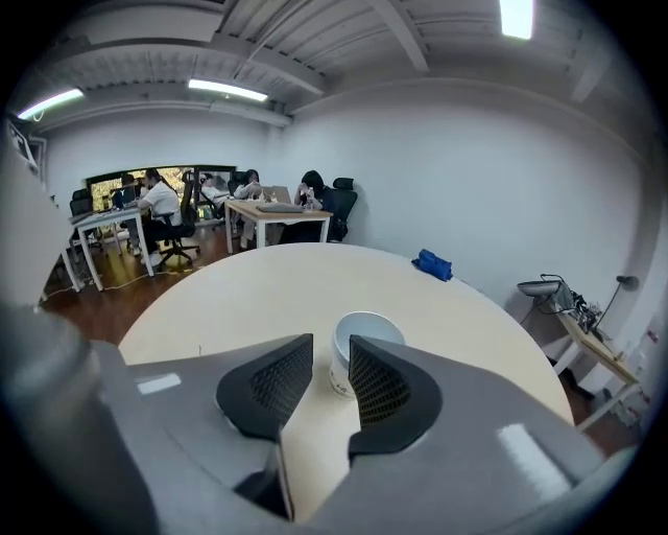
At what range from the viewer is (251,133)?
2.81m

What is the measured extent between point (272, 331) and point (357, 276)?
0.908 ft

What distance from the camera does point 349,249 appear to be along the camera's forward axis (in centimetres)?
64.0

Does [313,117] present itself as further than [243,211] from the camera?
Yes

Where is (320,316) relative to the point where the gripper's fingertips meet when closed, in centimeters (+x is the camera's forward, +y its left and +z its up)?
(16.9, 1.9, -4.2)

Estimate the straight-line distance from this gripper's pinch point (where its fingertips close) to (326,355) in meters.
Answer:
0.13

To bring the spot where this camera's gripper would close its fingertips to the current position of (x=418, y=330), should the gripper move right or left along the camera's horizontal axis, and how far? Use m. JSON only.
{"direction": "right", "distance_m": 0.169}

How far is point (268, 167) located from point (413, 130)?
3.38 metres

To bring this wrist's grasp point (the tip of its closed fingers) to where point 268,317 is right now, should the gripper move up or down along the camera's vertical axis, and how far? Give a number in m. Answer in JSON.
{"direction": "down", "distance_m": 0.038}

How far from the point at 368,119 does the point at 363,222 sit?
1393mm

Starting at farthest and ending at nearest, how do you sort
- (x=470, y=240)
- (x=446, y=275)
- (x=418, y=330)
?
(x=470, y=240) > (x=446, y=275) > (x=418, y=330)

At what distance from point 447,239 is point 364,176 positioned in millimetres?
1261

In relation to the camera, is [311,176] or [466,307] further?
[311,176]

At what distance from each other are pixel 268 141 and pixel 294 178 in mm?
1592

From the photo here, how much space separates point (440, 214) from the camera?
1397 mm

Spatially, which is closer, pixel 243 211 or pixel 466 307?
pixel 466 307

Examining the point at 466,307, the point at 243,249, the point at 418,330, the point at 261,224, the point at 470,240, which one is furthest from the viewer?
the point at 243,249

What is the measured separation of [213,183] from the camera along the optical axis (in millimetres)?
2934

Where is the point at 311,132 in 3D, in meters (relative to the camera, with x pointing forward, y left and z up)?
(2.302, 0.419, 2.320)

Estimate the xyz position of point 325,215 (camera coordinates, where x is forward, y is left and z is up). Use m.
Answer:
(1.471, 0.097, 0.456)

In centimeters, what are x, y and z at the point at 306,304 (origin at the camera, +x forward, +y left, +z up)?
(29.7, 5.6, -8.0)

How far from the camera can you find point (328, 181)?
2282 mm

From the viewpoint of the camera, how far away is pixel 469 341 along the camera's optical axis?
0.25 metres

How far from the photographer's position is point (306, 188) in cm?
155.1

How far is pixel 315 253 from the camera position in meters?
0.54

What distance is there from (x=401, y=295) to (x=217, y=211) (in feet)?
11.51

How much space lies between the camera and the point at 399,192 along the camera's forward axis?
5.384ft
